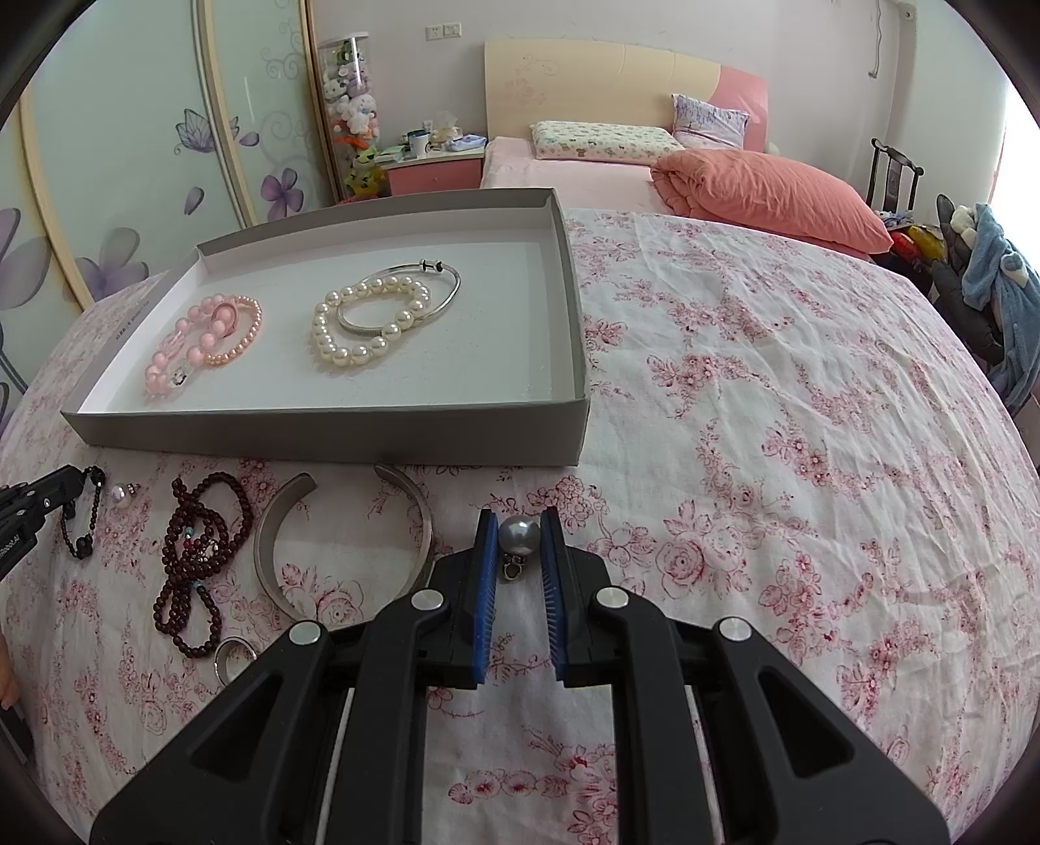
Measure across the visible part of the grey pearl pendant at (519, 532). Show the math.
Real span ≈ 1.2 cm
Opposite edges: (519, 515), (519, 555)
Span in the image = 555 - 515 = 40 px
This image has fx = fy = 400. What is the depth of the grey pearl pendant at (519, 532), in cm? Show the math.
Distance from the camera = focal length · real span / span in the image = 400 · 1.2 / 40 = 12.0 cm
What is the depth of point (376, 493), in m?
0.138
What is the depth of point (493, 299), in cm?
21.0
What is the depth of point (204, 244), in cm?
25.8
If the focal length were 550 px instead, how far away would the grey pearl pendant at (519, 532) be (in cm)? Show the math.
Distance from the camera = focal length · real span / span in the image = 550 · 1.2 / 40 = 16.5 cm
